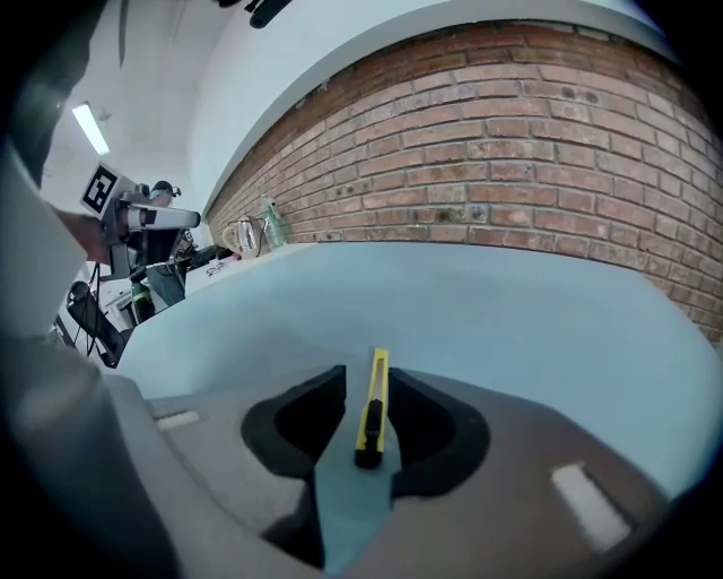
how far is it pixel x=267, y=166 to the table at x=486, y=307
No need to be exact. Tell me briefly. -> Straight line: 1203mm.
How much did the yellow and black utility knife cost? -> I can't tell from the photo.
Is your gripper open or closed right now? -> It's open.
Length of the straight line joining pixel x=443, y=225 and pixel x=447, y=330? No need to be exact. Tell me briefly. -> Approximately 393mm.
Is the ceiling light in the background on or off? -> The ceiling light is on.
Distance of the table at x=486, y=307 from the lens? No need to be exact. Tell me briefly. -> Estimated at 197mm.
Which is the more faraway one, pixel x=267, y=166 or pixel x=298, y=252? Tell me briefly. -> Probably pixel x=267, y=166.
